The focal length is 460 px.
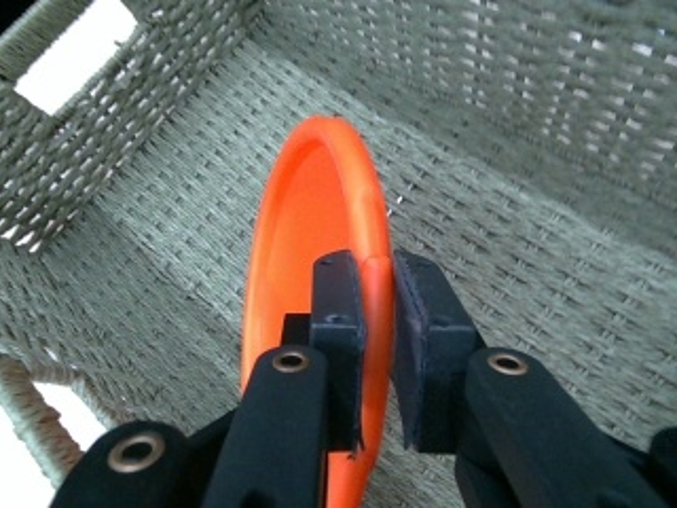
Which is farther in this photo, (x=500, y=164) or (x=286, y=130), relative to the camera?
(x=286, y=130)

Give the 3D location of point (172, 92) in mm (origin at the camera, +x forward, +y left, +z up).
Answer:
(325, 119, 116)

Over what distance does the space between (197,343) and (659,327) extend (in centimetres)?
24.4

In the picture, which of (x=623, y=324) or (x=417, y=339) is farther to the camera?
(x=623, y=324)

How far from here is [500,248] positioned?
0.830ft

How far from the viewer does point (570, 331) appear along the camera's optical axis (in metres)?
0.231

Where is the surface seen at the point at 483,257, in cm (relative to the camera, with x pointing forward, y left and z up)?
(25.4, -7.9, -0.2)

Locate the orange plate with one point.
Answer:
(312, 212)

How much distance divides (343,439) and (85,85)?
287mm

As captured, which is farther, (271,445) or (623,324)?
(623,324)

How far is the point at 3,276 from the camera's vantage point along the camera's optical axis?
0.810ft

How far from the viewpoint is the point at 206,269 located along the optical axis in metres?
0.289

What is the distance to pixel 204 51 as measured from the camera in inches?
12.86

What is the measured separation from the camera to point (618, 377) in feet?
0.720

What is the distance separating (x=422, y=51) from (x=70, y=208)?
256 mm

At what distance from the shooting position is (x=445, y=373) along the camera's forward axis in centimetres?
7.7

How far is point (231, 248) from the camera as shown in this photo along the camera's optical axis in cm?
29.1

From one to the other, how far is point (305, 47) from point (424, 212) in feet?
0.521
